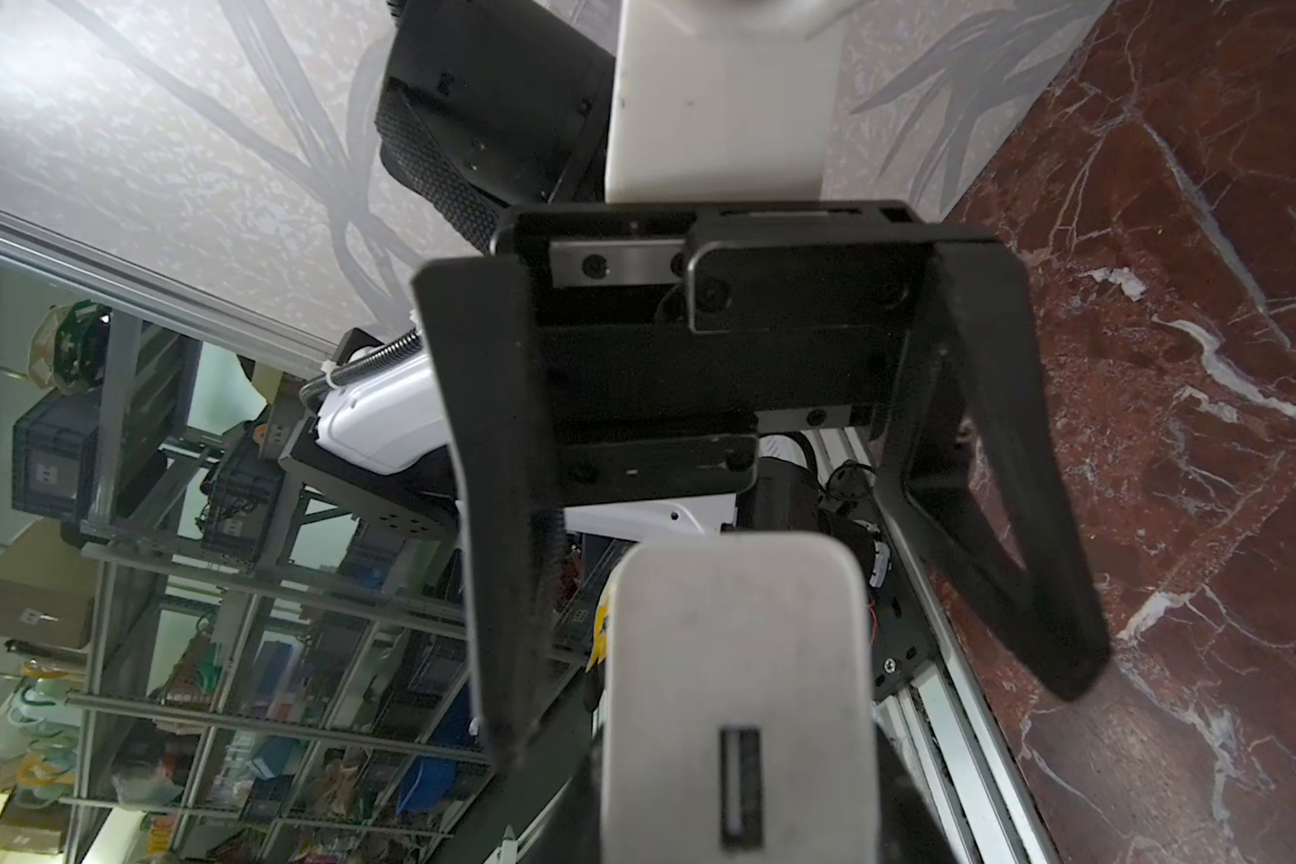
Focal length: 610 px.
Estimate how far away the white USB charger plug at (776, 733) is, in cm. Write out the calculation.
Real size ≈ 3.2 cm
Edges: (602, 735), (874, 733)
Apparent size = √((874 − 602)² + (735 − 733)²) = 272 px
Distance = focal length × real size / apparent size = 610 × 3.2 / 272 = 7.2 cm
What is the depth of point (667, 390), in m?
0.15
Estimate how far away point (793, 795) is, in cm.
7.0
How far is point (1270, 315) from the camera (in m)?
0.34
